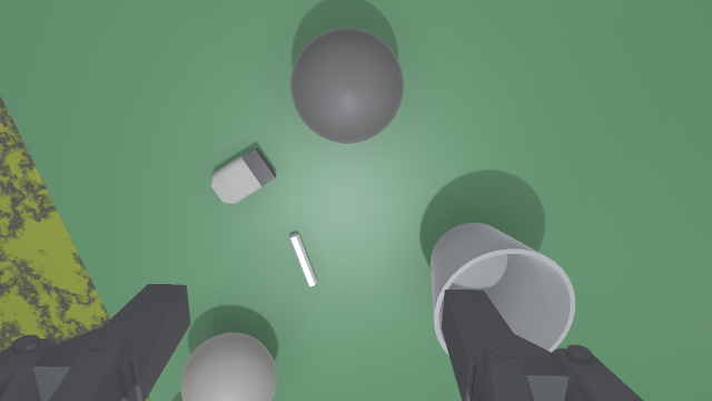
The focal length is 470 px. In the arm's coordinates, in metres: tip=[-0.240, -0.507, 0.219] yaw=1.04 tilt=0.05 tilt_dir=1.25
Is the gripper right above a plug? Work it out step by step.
Plug: pixel (241, 177)
Where the gripper would land: (327, 144)
Gap right in the picture ≈ -0.058 m
Gap up in the picture ≈ -0.020 m
Picture right, in the arm's axes = (cos(yaw), sin(yaw)) = (cos(1.04), sin(1.04)) = (0.506, 0.862)
Picture up, in the arm's axes = (-sin(yaw), cos(yaw)) = (-0.862, 0.506)
Move = gap right × picture right + gap up × picture up = -0.058 × (0.506, 0.862) + (-0.020) × (-0.862, 0.506) = (-0.012, -0.060) m
Goal = tip + move = (-0.240, -0.507) + (-0.012, -0.060) = (-0.252, -0.567) m
Distance to move = √((-0.012)² + (-0.060)²) = 0.061 m
Lined up (within 0.02 m)? 0.061 ≥ 0.02, so no
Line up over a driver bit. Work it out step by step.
Driver bit: pixel (303, 260)
Where the gripper would land: (327, 144)
Gap right in the picture ≈ -0.018 m
Gap up in the picture ≈ -0.084 m
Picture right, in the arm's axes = (cos(yaw), sin(yaw)) = (cos(1.04), sin(1.04)) = (0.506, 0.862)
Picture up, in the arm's axes = (-sin(yaw), cos(yaw)) = (-0.862, 0.506)
Move = gap right × picture right + gap up × picture up = -0.018 × (0.506, 0.862) + (-0.084) × (-0.862, 0.506) = (0.063, -0.058) m
Goal = tip + move = (-0.240, -0.507) + (0.063, -0.058) = (-0.177, -0.565) m
Distance to move = √(0.063² + (-0.058)²) = 0.086 m
Lined up already (within 0.02 m)? 0.086 ≥ 0.02, so no
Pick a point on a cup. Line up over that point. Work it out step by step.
Cup: pixel (506, 282)
Where the gripper would land: (327, 144)
Gap right in the picture ≈ 0.132 m
Gap up in the picture ≈ -0.100 m
Picture right, in the arm's axes = (cos(yaw), sin(yaw)) = (cos(1.04), sin(1.04)) = (0.506, 0.862)
Picture up, in the arm's axes = (-sin(yaw), cos(yaw)) = (-0.862, 0.506)
Move = gap right × picture right + gap up × picture up = 0.132 × (0.506, 0.862) + (-0.100) × (-0.862, 0.506) = (0.153, 0.063) m
Goal = tip + move = (-0.240, -0.507) + (0.153, 0.063) = (-0.087, -0.444) m
Distance to move = √(0.153² + 0.063²) = 0.165 m
Lined up already (within 0.02 m)? 0.165 ≥ 0.02, so no
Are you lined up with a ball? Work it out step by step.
Ball: pixel (347, 85)
Where the gripper would land: (327, 144)
Gap right in the picture ≈ 0.012 m
Gap up in the picture ≈ 0.045 m
Picture right, in the arm's axes = (cos(yaw), sin(yaw)) = (cos(1.04), sin(1.04)) = (0.506, 0.862)
Picture up, in the arm's axes = (-sin(yaw), cos(yaw)) = (-0.862, 0.506)
Move = gap right × picture right + gap up × picture up = 0.012 × (0.506, 0.862) + 0.045 × (-0.862, 0.506) = (-0.033, 0.033) m
Goal = tip + move = (-0.240, -0.507) + (-0.033, 0.033) = (-0.273, -0.474) m
Distance to move = √((-0.033)² + 0.033²) = 0.047 m
Lined up (within 0.02 m)? 0.047 ≥ 0.02, so no
